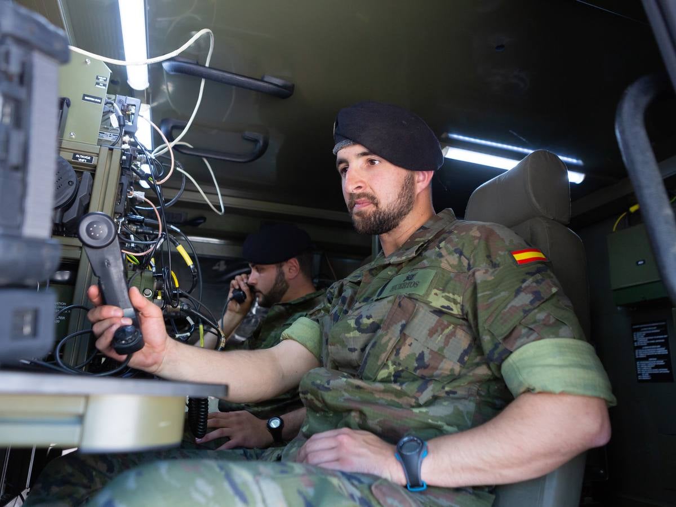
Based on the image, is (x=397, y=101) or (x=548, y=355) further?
(x=397, y=101)

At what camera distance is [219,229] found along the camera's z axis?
324cm

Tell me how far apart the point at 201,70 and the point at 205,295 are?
1.62 meters

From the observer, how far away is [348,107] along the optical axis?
1.70 meters

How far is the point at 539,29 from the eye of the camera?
185 centimetres

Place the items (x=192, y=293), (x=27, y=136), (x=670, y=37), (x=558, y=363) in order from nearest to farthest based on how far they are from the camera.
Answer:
(x=27, y=136), (x=670, y=37), (x=558, y=363), (x=192, y=293)

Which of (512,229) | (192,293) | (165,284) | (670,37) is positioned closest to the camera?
(670,37)

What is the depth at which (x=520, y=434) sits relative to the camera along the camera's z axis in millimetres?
966

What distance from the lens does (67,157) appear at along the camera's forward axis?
155 cm

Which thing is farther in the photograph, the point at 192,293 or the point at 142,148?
the point at 192,293

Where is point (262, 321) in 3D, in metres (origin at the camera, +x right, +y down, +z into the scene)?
(-0.42, 0.38, 2.95)

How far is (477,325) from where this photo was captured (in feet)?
3.90

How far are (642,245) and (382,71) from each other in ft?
5.70

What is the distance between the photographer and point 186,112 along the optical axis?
2.44m

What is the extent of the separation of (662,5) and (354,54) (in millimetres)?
1411

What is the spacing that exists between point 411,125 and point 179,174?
1.70m

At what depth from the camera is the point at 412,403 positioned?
1152mm

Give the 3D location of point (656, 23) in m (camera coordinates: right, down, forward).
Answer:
(0.45, -0.33, 0.75)

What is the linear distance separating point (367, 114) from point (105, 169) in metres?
0.79

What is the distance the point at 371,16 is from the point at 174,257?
198cm

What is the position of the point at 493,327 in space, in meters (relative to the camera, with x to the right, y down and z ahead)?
(0.33, 0.16, 1.12)

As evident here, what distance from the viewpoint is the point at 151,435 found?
559 mm

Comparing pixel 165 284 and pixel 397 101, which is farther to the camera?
pixel 397 101
